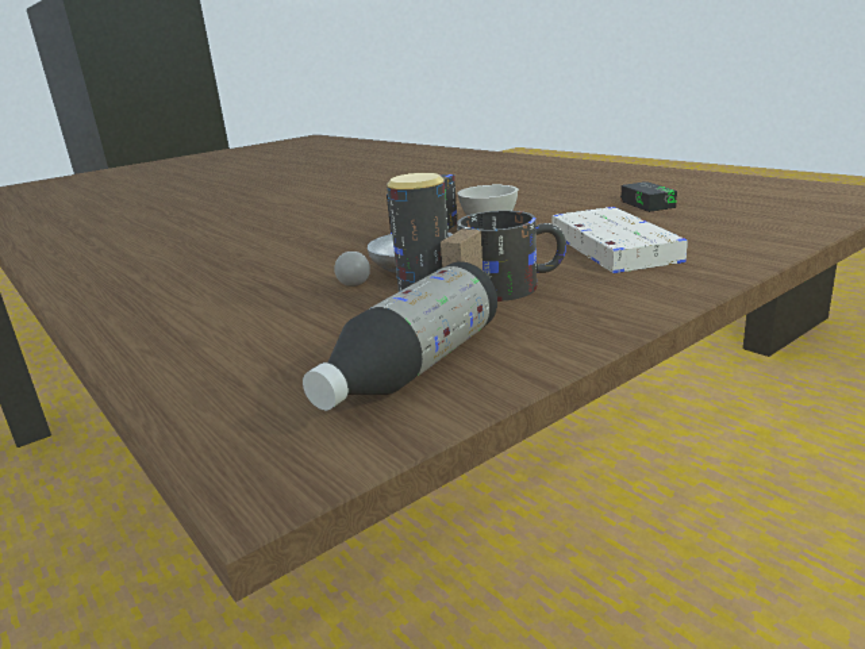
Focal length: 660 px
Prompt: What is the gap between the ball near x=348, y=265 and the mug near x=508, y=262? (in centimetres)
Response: 10.7

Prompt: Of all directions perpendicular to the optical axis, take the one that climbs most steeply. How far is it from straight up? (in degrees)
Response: 23

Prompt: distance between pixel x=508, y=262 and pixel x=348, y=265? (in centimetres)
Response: 18.3

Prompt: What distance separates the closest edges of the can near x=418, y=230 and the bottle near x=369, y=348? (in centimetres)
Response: 0.6

